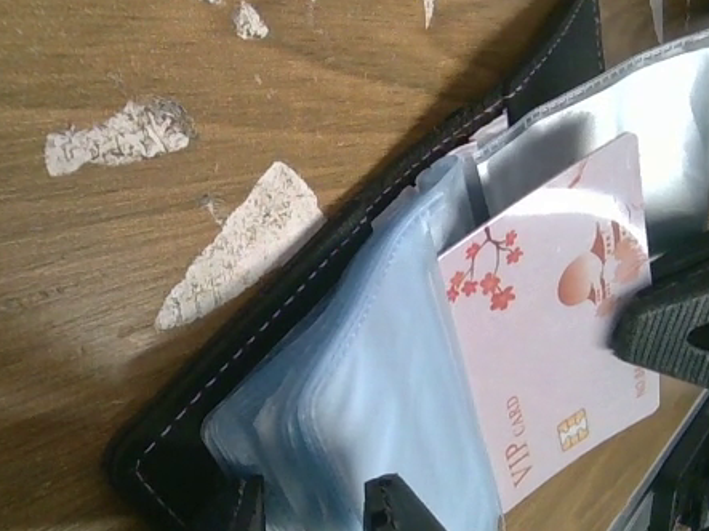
Depth-wise, of the spot at column 24, row 499 and the spot at column 632, row 523, the nearer is the spot at column 24, row 499.
A straight line from the spot at column 132, row 35 to the spot at column 159, row 251 would be 2.6 cm long.
Of the pair the spot at column 244, row 488 and the spot at column 431, row 274, the one farther out is the spot at column 431, row 274.
Out of the spot at column 456, row 115 and the spot at column 132, row 35, the one further from the camera is the spot at column 456, row 115.
The spot at column 159, row 251 is at a depth of 8.0 cm.
The spot at column 24, row 499 lies at a distance from the spot at column 632, row 523 of about 31.6 cm.
